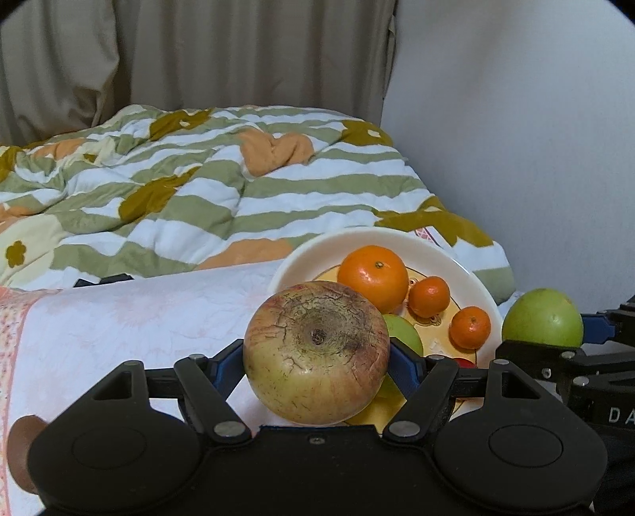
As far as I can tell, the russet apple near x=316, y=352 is 11 centimetres from the camera.
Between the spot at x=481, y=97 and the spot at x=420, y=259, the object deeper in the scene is the spot at x=481, y=97.
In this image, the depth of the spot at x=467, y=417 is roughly 6 centimetres.
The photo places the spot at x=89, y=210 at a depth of 53 centimetres.
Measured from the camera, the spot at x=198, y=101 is 105 centimetres away.
